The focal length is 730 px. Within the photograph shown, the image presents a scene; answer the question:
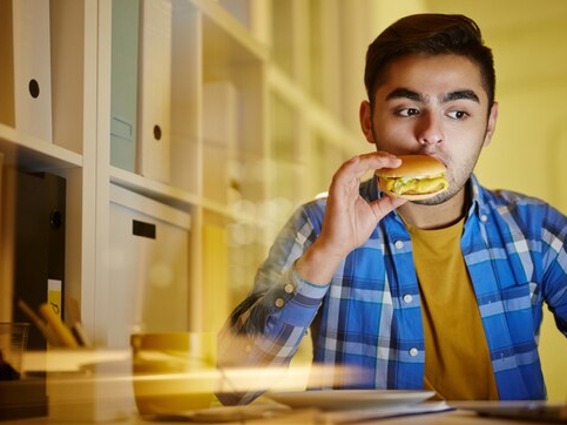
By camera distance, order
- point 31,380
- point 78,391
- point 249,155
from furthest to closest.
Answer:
1. point 249,155
2. point 78,391
3. point 31,380

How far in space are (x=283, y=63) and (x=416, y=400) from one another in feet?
6.95

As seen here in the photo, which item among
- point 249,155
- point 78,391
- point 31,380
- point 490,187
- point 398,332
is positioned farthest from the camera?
point 490,187

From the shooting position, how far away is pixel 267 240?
2321 mm

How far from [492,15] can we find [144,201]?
2557mm

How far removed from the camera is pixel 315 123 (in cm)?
281

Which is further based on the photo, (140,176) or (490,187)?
(490,187)

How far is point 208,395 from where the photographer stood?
0.86 metres

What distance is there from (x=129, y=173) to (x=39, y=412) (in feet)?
1.91

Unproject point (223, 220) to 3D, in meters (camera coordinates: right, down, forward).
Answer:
(-0.16, 0.02, 1.91)

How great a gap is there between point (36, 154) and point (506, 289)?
95 centimetres

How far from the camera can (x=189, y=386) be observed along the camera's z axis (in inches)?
32.2

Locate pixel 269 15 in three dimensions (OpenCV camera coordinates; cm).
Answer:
(-5, -69, 255)

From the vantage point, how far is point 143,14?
59.5 inches

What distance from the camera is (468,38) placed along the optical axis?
62.9 inches

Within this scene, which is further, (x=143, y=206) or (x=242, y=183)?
(x=242, y=183)

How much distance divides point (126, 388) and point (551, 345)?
2.82 meters

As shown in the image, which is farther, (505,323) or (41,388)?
(505,323)

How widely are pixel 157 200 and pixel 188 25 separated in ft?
1.42

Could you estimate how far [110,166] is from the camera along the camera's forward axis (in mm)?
1390

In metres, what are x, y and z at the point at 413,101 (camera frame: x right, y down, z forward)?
(0.27, -0.23, 1.54)

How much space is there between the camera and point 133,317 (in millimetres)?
1512

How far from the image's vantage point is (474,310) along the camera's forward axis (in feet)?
4.87
